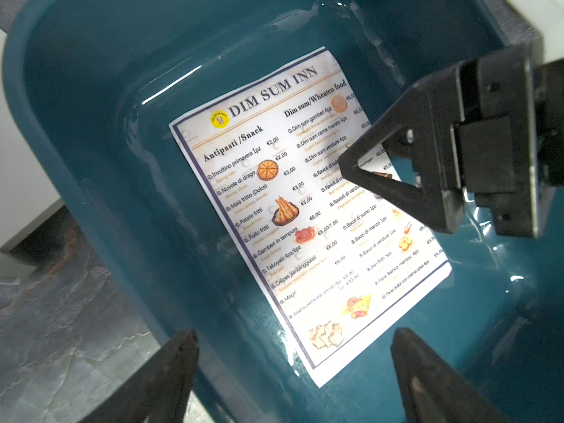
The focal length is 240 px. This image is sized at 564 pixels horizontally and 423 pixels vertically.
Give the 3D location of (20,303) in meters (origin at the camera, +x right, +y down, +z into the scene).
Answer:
(-0.164, 0.054, 0.155)

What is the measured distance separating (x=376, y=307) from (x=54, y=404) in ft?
0.732

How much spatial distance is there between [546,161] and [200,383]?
172 mm

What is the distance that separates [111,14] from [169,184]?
86mm

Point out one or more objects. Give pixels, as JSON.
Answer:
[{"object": "teal tray", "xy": [94, 146]}]

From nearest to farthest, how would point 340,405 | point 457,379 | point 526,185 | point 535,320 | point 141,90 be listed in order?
point 457,379
point 526,185
point 141,90
point 340,405
point 535,320

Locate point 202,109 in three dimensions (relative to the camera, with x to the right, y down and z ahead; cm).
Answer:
(-5.5, -6.7, 16.7)

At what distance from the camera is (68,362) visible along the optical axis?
157 mm

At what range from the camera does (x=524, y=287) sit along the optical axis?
0.675 ft

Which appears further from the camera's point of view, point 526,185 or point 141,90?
point 141,90

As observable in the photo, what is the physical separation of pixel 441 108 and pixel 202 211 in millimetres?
149

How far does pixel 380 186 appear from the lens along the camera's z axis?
0.144 meters

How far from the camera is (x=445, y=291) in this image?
7.83 inches

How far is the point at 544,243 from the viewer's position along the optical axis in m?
0.184

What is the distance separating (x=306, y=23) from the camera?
18.7cm

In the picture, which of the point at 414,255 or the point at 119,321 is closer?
the point at 119,321

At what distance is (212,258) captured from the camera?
0.545ft

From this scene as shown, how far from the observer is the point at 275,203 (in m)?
0.175
